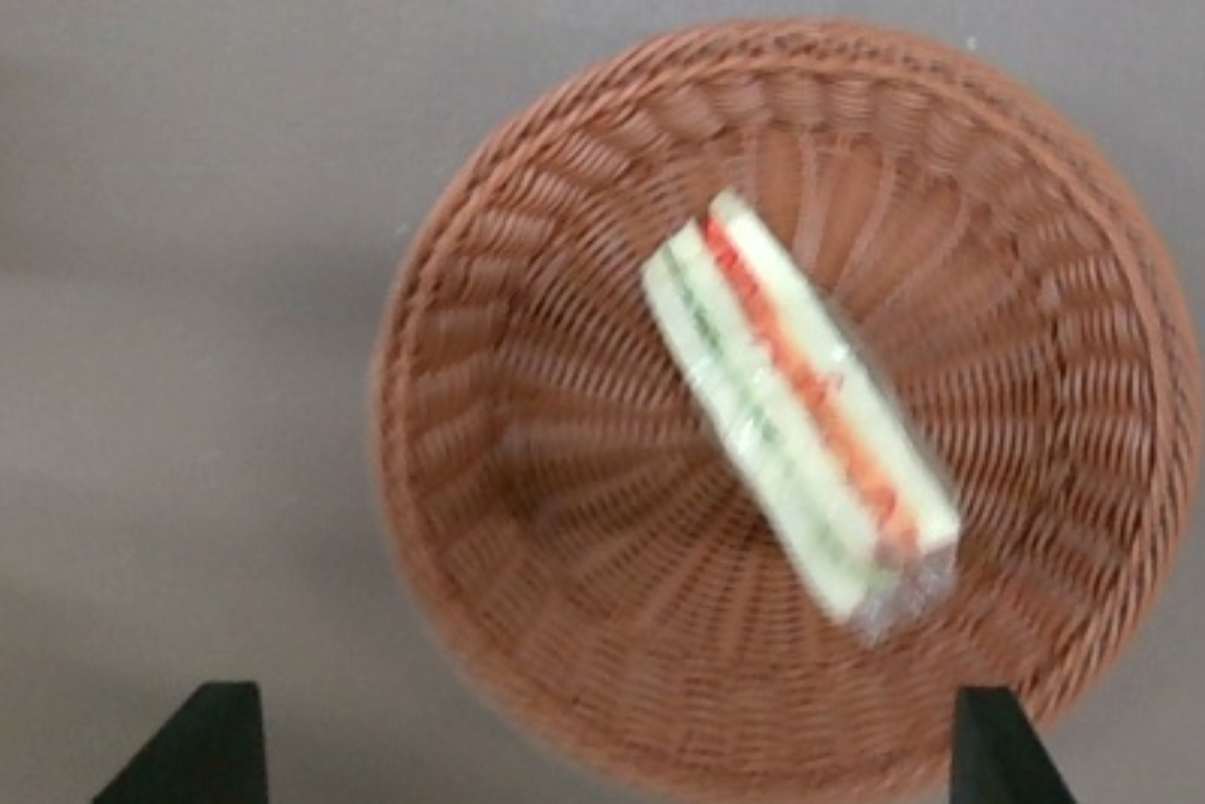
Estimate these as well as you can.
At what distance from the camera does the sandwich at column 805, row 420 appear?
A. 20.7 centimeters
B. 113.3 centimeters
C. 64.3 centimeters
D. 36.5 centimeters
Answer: D
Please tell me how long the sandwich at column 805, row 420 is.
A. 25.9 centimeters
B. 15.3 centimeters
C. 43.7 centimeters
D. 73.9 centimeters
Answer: B
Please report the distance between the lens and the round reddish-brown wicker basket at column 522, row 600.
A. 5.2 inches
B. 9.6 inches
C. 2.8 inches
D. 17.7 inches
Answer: D
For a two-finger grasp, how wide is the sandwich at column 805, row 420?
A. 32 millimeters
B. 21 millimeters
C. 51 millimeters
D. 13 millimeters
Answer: C
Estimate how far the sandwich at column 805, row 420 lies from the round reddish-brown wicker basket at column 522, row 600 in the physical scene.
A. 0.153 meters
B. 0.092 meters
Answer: A
